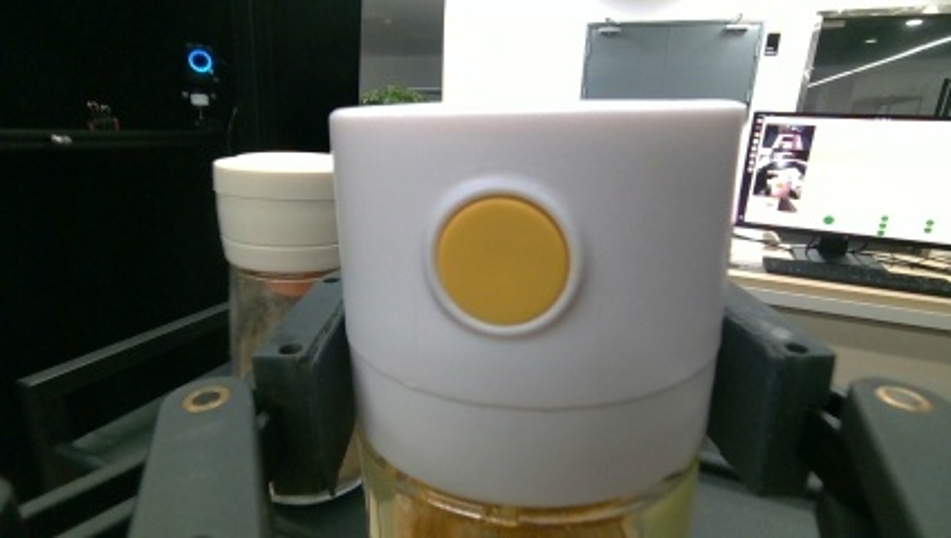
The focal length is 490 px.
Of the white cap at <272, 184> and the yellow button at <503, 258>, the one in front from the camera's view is the yellow button.
